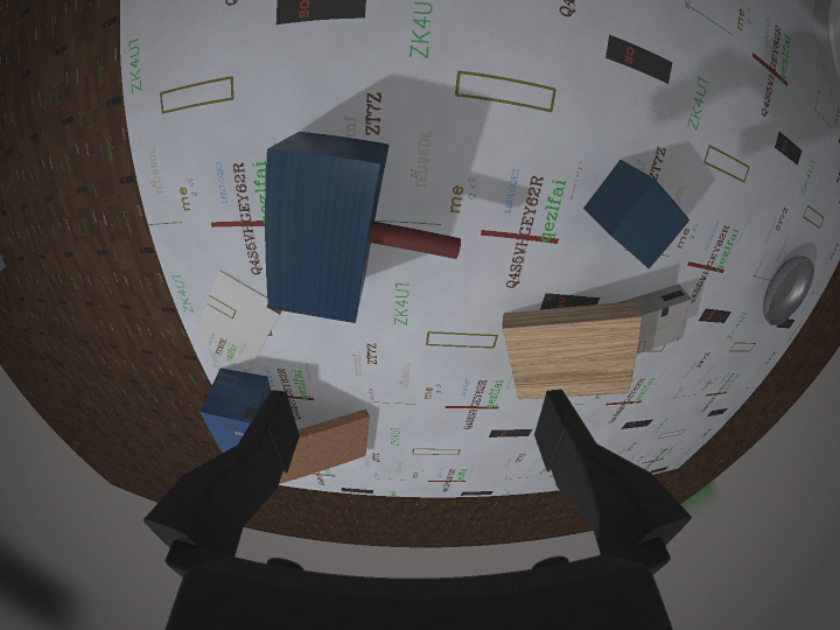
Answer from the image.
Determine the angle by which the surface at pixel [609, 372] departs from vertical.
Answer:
75°
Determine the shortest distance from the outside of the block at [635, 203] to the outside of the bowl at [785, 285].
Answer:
18.2 cm
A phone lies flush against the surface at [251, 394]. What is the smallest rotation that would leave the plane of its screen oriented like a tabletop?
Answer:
90°
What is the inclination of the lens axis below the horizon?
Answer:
51°
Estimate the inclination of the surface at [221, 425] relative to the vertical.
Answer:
90°
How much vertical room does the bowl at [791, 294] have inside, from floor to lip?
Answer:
1.6 cm
